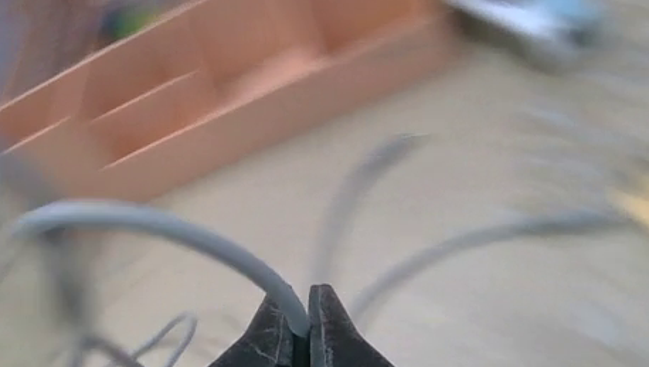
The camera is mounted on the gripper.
Input: Let me know the depth of the spot at pixel (566, 33). No need to be exact.
Output: 14 in.
Input: Work out whether the spot at pixel (486, 318) or the spot at pixel (87, 267) is the more distant one.
Output: The spot at pixel (87, 267).
Input: What's the distance to the spot at pixel (194, 65) from the camera position? No need to be exact.
Output: 17 in.
Input: So how far away from us is the spot at pixel (233, 187) in this picture? No need to be exact.
Output: 17 in.
Input: Compute the depth of the spot at pixel (238, 63) in camera coordinates. No need to be exact.
Output: 18 in.
Input: Compute the depth of the spot at pixel (131, 61) in camera coordinates. No need to be exact.
Output: 17 in.
